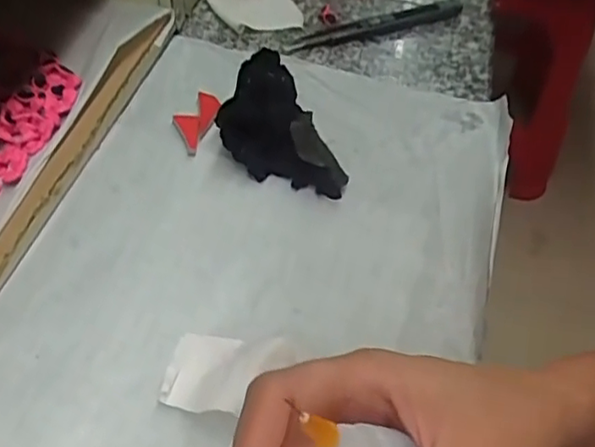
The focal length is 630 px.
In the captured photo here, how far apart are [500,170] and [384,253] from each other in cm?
10.0

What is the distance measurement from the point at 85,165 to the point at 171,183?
51mm

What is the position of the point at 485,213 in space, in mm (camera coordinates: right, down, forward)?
(112, -6, 380)

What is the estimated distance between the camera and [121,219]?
347 millimetres

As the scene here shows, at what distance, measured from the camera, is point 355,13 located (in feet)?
1.631

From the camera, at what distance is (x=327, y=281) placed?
328 millimetres

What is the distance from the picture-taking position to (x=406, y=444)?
18.7 cm

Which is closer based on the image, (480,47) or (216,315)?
(216,315)

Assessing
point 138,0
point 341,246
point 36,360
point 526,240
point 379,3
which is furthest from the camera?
point 526,240

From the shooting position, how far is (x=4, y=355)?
0.953 ft

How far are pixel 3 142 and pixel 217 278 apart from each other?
0.144 m

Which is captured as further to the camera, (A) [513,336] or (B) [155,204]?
(A) [513,336]

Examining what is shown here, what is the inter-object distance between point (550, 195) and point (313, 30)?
1171mm

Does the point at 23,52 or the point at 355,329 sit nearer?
the point at 355,329

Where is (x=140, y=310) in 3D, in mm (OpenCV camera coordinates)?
(-77, 42, 309)

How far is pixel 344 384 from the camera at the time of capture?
0.622 feet

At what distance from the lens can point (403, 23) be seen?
1.594 feet

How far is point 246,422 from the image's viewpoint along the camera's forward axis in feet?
0.583

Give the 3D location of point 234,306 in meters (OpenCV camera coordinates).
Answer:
(-0.032, 0.042, 0.316)

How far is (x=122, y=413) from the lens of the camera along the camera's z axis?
10.91 inches

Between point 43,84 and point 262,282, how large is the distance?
7.40 inches

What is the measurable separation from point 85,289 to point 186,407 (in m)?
0.085

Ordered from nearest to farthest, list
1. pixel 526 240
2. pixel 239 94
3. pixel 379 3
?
pixel 239 94 < pixel 379 3 < pixel 526 240
